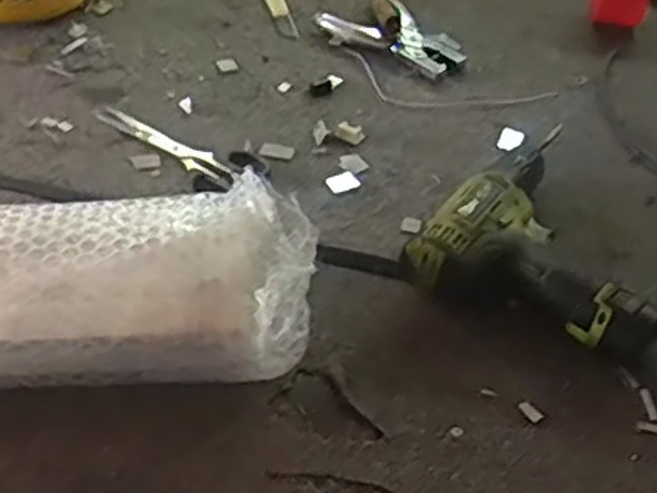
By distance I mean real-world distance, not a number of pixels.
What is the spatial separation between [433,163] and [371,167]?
54mm

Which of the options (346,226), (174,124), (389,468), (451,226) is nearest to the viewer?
(389,468)

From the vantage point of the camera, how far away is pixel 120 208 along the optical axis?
0.56m

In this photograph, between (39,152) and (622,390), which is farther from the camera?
(39,152)

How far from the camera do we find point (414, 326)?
59.6 centimetres

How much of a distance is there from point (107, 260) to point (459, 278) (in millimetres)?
239

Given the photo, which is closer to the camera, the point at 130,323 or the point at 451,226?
the point at 130,323

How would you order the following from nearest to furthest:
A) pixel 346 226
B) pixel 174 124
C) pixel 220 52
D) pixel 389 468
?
pixel 389 468
pixel 346 226
pixel 174 124
pixel 220 52

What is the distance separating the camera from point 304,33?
900mm

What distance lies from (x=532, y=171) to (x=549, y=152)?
0.08 metres

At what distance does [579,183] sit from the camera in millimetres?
732

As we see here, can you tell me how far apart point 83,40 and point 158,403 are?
1.403 feet

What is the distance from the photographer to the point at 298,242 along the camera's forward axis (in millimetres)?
579

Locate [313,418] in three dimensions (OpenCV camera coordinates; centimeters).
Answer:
(-1.0, 11.4, 55.4)

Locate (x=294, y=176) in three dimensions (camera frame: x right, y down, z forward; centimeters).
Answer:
(-2.8, -5.9, 72.8)

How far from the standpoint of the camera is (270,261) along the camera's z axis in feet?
1.81

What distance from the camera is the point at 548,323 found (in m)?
0.59

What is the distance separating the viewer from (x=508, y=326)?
595 mm

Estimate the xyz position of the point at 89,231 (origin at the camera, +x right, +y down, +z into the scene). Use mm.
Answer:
(-150, -9, 544)

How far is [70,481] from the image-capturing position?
0.51 metres

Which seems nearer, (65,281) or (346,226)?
(65,281)

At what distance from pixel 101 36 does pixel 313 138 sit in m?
0.24

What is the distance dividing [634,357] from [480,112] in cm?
31.6
